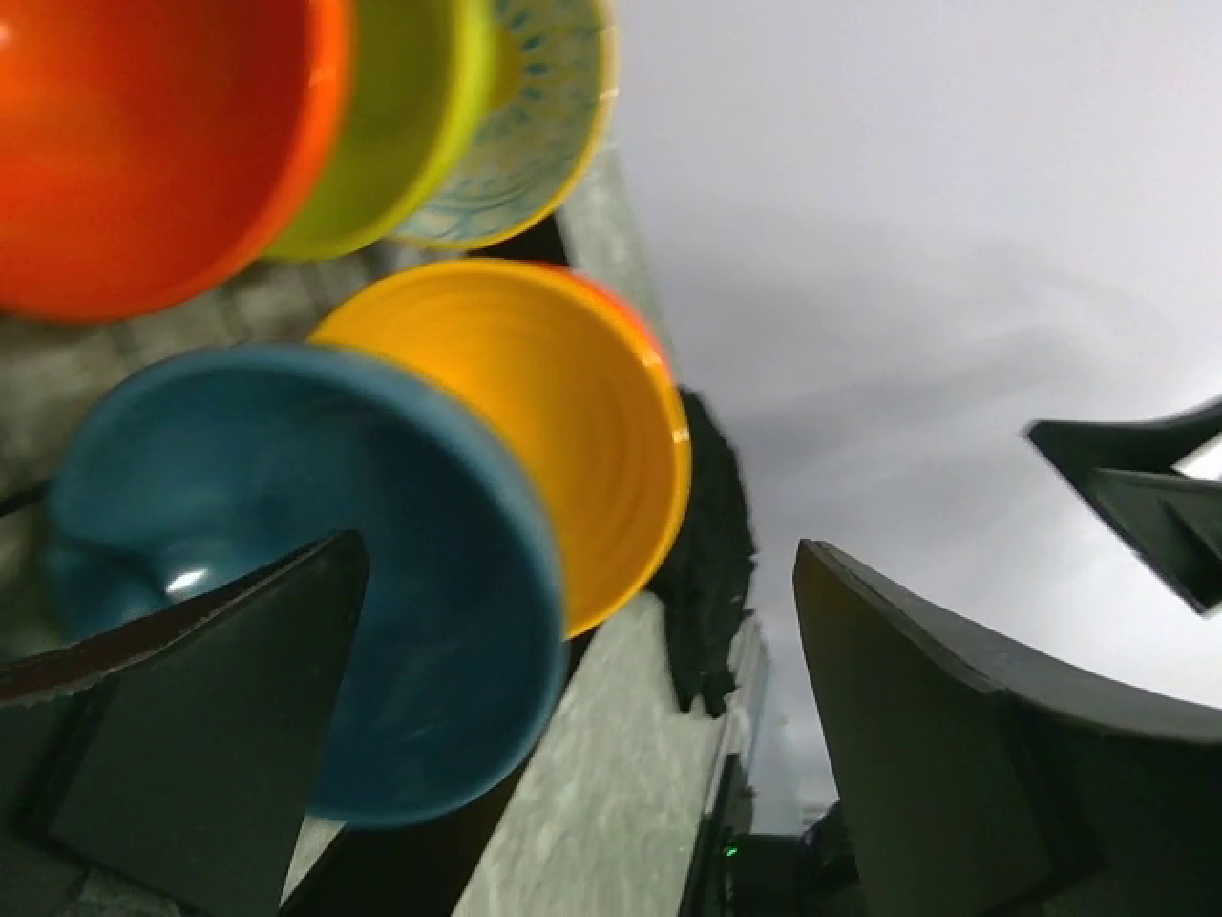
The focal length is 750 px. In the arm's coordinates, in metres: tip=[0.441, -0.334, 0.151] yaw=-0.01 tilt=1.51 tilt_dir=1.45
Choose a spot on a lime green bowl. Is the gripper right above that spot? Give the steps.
Lime green bowl: at (426, 52)
Going straight down, the gripper lands at: (544, 558)
Offset right in the image ~ -0.053 m
Offset up in the image ~ 0.107 m
Image right, in the arm's axes = (cos(yaw), sin(yaw)) = (cos(-0.01), sin(-0.01)) = (1.000, -0.010)
Image up, in the arm's axes = (-sin(yaw), cos(yaw)) = (0.010, 1.000)
Move = offset right * image right + offset up * image up = -0.053 * (1.000, -0.010) + 0.107 * (0.010, 1.000) = (-0.052, 0.108) m
Goal = tip + move = (0.441, -0.334) + (-0.052, 0.108) = (0.389, -0.226) m
Distance to move = sqrt((-0.052)**2 + 0.108**2) = 0.120 m
Lined up (within 0.02 m)? 0.120 >= 0.02, so no
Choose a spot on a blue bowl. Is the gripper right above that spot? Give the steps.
Blue bowl: at (231, 457)
Going straight down, the gripper lands at: (544, 558)
Offset right in the image ~ -0.029 m
Offset up in the image ~ 0.025 m
Image right, in the arm's axes = (cos(yaw), sin(yaw)) = (cos(-0.01), sin(-0.01)) = (1.000, -0.010)
Image up, in the arm's axes = (-sin(yaw), cos(yaw)) = (0.010, 1.000)
Move = offset right * image right + offset up * image up = -0.029 * (1.000, -0.010) + 0.025 * (0.010, 1.000) = (-0.029, 0.025) m
Goal = tip + move = (0.441, -0.334) + (-0.029, 0.025) = (0.412, -0.309) m
Distance to move = sqrt((-0.029)**2 + 0.025**2) = 0.038 m
Lined up (within 0.02 m)? 0.038 >= 0.02, so no
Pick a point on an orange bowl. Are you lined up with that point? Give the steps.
Orange bowl: at (167, 128)
Going straight down, the gripper lands at: (544, 558)
Offset right in the image ~ -0.080 m
Offset up in the image ~ 0.063 m
Image right, in the arm's axes = (cos(yaw), sin(yaw)) = (cos(-0.01), sin(-0.01)) = (1.000, -0.010)
Image up, in the arm's axes = (-sin(yaw), cos(yaw)) = (0.010, 1.000)
Move = offset right * image right + offset up * image up = -0.080 * (1.000, -0.010) + 0.063 * (0.010, 1.000) = (-0.079, 0.064) m
Goal = tip + move = (0.441, -0.334) + (-0.079, 0.064) = (0.362, -0.270) m
Distance to move = sqrt((-0.079)**2 + 0.064**2) = 0.102 m
Lined up (within 0.02 m)? 0.102 >= 0.02, so no
